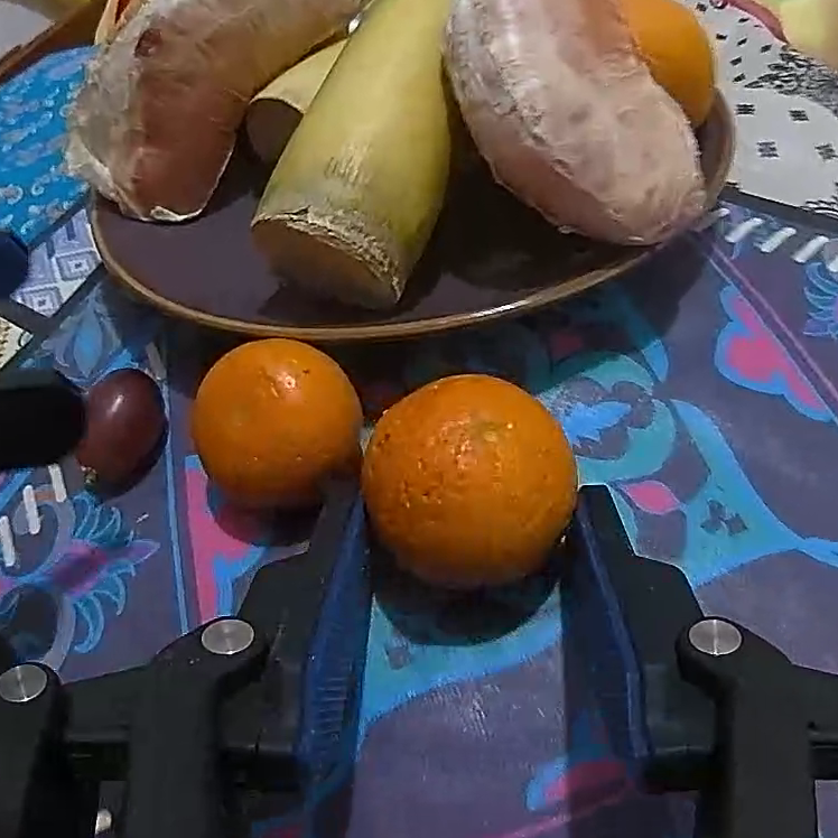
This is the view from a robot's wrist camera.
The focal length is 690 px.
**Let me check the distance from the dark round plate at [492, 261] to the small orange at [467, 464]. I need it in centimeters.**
~6.4 centimeters.

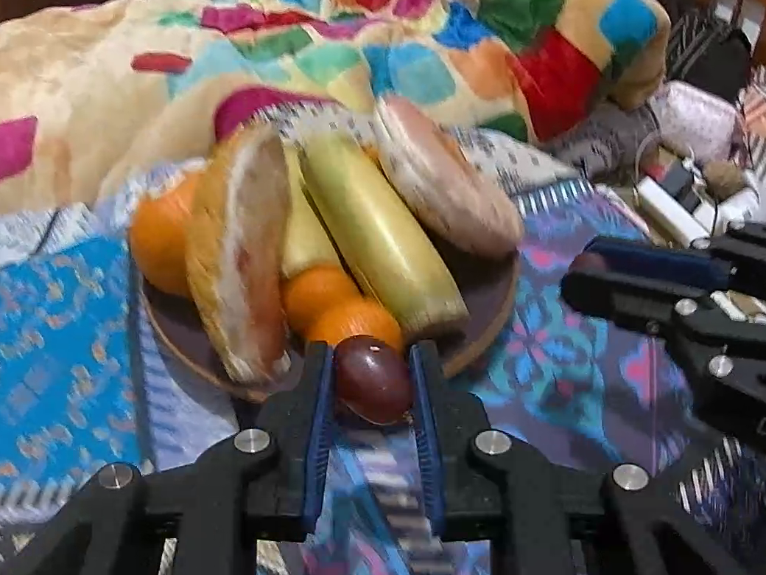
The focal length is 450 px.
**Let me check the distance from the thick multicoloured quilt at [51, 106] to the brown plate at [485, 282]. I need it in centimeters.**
~50.8 centimeters.

